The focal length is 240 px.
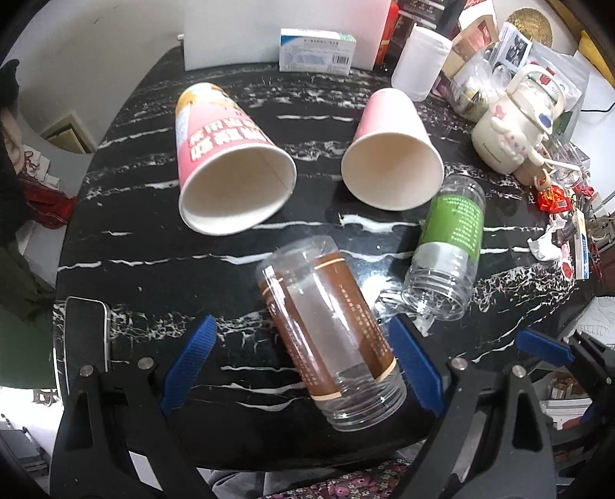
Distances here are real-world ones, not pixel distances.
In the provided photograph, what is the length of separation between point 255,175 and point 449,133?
323 millimetres

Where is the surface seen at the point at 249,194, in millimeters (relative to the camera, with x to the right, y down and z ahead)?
(-47, -45, 197)

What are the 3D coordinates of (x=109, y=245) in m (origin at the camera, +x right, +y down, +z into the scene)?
(-0.202, 0.000, 0.184)

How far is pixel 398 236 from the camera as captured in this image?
21.5 centimetres

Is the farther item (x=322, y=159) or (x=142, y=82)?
(x=142, y=82)

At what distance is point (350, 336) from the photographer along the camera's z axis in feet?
0.39

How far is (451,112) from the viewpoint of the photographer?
0.33 m

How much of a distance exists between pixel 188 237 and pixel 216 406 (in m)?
0.15

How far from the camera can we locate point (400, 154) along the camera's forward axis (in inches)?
6.54

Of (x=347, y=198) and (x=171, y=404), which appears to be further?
(x=347, y=198)

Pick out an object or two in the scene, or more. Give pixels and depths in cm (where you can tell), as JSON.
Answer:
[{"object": "phone", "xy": [85, 338]}, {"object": "black marble table", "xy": [154, 246], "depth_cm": 18.9}, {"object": "blue-white box", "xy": [317, 50], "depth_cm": 28.0}, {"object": "clear green-label bottle", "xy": [448, 246]}, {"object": "clear brown-label bottle", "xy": [331, 338]}, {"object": "cream kettle", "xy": [515, 123]}]

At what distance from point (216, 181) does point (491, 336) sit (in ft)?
1.02

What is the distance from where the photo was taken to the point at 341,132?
26.3 cm

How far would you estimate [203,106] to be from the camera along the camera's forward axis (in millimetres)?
162

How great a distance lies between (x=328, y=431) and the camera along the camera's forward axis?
0.478ft

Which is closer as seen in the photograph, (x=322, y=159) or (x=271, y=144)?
(x=271, y=144)

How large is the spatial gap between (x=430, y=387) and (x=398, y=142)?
161 millimetres

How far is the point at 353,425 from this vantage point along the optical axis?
0.10 meters
